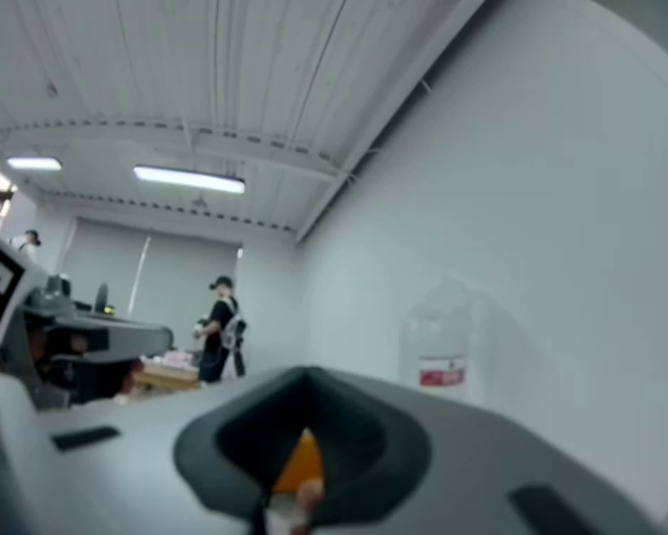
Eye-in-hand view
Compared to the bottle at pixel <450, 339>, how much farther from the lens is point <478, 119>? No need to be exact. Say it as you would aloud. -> Fourteen centimetres.
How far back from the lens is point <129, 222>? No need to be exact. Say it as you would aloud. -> Two hundred eighty-three centimetres.
